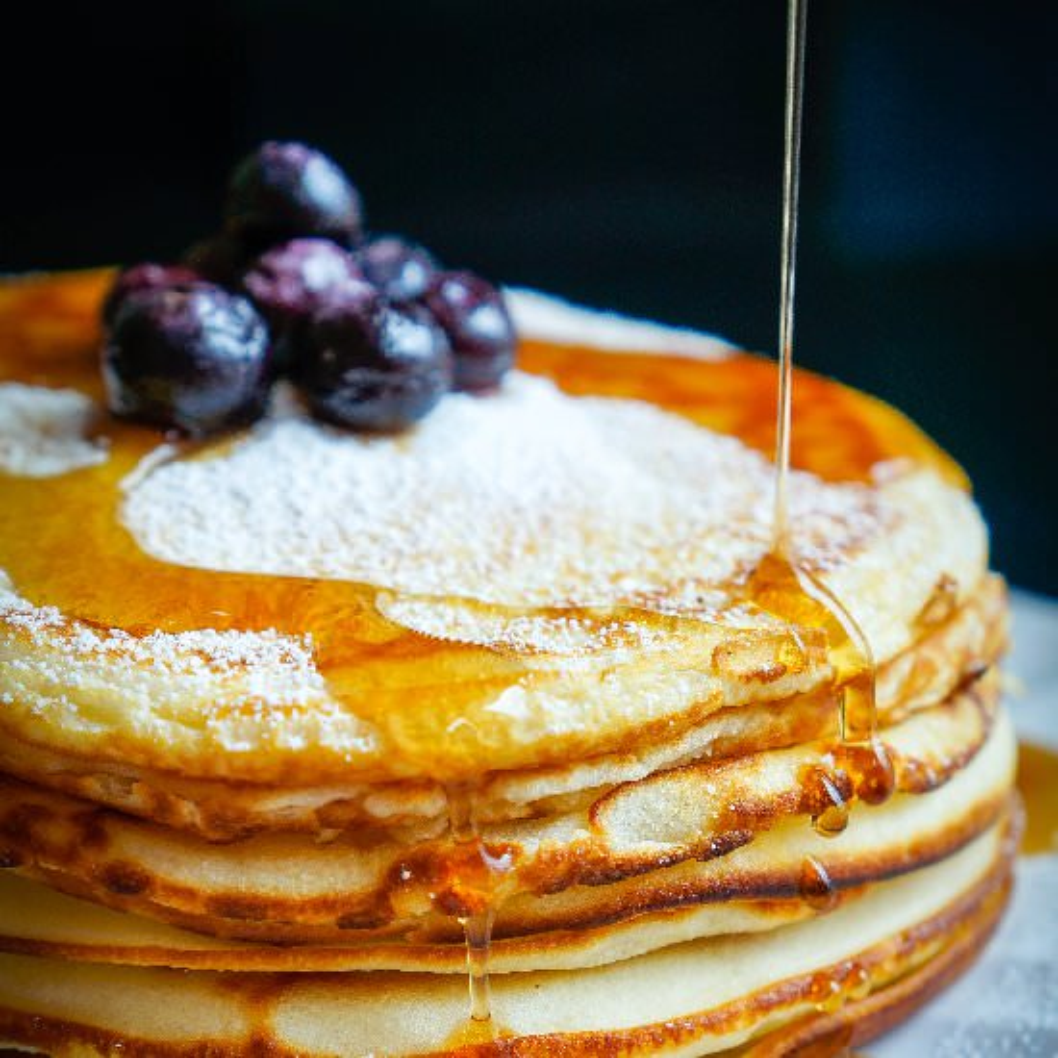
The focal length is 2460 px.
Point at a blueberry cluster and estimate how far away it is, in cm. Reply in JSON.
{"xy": [299, 312], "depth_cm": 23.1}
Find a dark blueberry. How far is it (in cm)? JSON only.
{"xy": [187, 358], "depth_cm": 22.2}
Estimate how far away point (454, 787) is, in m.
0.187
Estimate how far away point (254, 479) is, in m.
0.219
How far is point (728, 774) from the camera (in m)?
0.196
